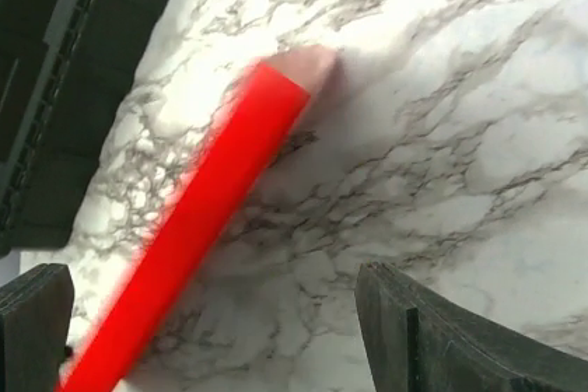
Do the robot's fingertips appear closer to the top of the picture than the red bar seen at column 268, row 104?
Nope.
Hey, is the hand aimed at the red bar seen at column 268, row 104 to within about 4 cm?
yep
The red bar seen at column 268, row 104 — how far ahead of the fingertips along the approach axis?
Around 0.068 m forward.
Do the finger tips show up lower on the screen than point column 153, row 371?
Nope.
